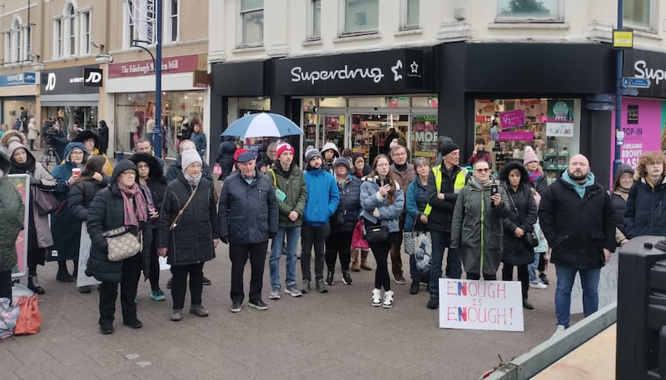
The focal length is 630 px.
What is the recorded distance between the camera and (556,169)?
14.4m

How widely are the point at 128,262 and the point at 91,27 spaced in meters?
23.5

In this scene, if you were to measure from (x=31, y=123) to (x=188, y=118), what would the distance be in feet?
45.0

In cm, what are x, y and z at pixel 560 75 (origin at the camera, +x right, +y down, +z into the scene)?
(495, -249, 1372)

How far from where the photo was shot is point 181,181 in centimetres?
687

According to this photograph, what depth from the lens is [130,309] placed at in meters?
6.61

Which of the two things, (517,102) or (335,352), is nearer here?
(335,352)

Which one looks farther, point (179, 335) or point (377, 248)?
point (377, 248)

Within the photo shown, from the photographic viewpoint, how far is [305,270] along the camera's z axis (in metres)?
8.23

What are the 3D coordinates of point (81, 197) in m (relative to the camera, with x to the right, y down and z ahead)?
(-2.96, 0.09, 7.41)

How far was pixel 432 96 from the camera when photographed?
611 inches

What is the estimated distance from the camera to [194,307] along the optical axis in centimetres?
707

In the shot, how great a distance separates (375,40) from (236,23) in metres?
5.84

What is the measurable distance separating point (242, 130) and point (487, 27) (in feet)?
22.6

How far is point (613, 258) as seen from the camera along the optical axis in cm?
717

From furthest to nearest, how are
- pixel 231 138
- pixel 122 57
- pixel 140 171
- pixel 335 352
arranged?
1. pixel 122 57
2. pixel 231 138
3. pixel 140 171
4. pixel 335 352

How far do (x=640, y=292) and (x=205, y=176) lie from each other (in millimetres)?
6278

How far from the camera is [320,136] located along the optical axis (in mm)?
18438

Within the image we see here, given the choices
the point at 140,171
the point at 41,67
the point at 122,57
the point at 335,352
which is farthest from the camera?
the point at 41,67

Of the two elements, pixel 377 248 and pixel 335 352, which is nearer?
pixel 335 352

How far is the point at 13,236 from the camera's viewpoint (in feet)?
20.2

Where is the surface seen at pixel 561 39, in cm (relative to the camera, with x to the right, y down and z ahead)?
(500, -329, 1380)

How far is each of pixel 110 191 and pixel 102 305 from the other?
116cm
